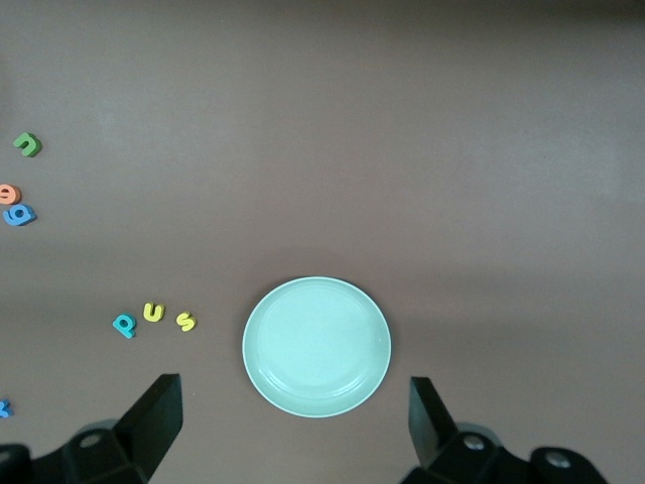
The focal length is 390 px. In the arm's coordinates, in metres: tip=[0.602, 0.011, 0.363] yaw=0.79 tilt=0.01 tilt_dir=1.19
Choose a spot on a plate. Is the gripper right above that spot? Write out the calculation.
Plate: at (316, 343)
Spot straight below the gripper: (311, 257)
Error right in the image ≈ 0.006 m
Error up in the image ≈ -0.120 m
Image right, in the arm's axes = (cos(yaw), sin(yaw)) = (cos(0.79), sin(0.79)) = (0.704, 0.710)
Image up, in the arm's axes = (-sin(yaw), cos(yaw)) = (-0.710, 0.704)
Move = error right · image right + error up · image up = 0.006 · (0.704, 0.710) + (-0.120) · (-0.710, 0.704) = (0.089, -0.080) m
Target = tip + move = (0.602, 0.011) + (0.089, -0.080) = (0.691, -0.069) m
Length of the move = √(0.089² + (-0.080)²) = 0.120 m
Lined up (within 0.02 m)? 0.120 ≥ 0.02, so no
